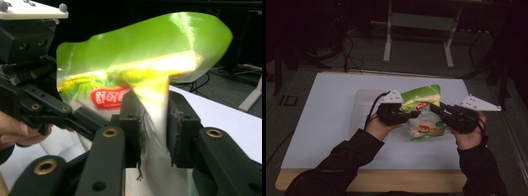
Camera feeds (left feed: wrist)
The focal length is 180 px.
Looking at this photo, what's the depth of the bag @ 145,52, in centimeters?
Depth: 11.5 cm.
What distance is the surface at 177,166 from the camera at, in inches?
The camera is 3.2 in from the surface at 177,166.
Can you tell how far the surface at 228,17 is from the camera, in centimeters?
Estimated at 179.1 cm.
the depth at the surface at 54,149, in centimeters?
About 38.1 cm.
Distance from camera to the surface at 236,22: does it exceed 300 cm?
no
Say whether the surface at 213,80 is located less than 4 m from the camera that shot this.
yes
